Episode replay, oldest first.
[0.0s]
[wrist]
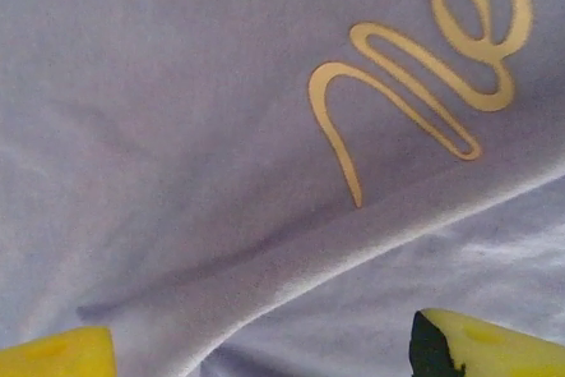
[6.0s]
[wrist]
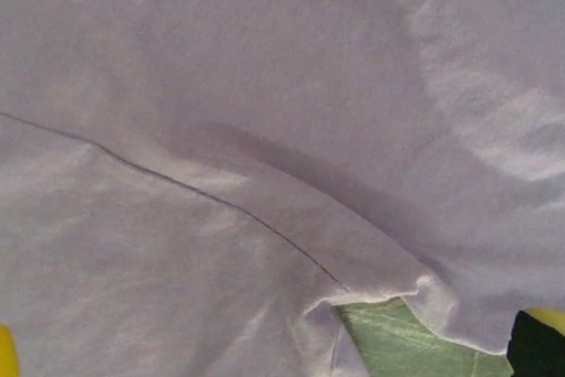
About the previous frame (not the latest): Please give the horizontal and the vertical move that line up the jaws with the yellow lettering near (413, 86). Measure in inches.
right 1.3 inches, up 1.5 inches

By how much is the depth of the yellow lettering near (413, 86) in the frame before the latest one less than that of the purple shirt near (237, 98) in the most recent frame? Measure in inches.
2.2 inches

